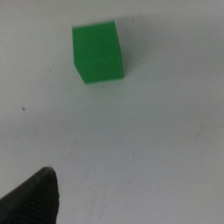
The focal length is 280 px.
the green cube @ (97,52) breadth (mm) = 53
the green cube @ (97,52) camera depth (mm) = 319
